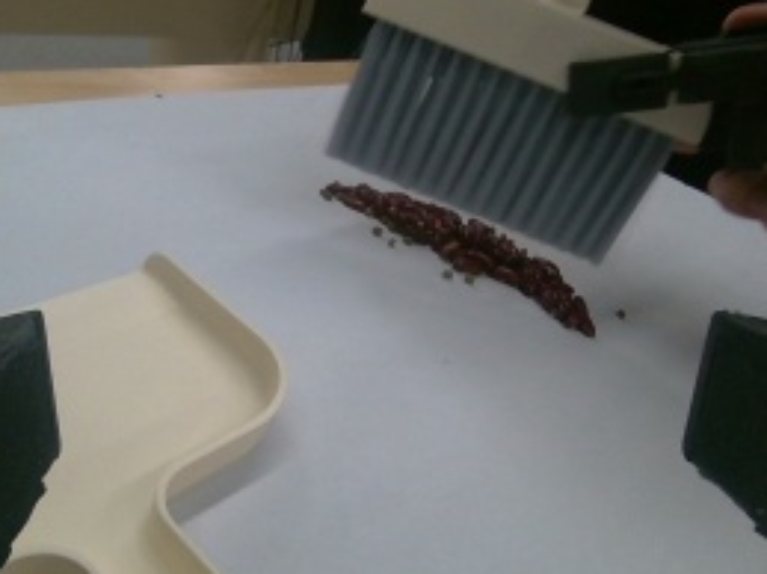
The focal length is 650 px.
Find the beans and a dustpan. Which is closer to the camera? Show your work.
Beans: pixel (460, 247), depth ~ 36.5 cm
Dustpan: pixel (116, 397), depth ~ 21.9 cm
Compare the depths: 21.9 < 36.5
Closer to the camera: dustpan
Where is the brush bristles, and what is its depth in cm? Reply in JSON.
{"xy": [496, 146], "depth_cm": 30.1}
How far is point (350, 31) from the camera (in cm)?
149.3
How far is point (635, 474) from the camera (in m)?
0.26
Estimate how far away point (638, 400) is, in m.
0.30
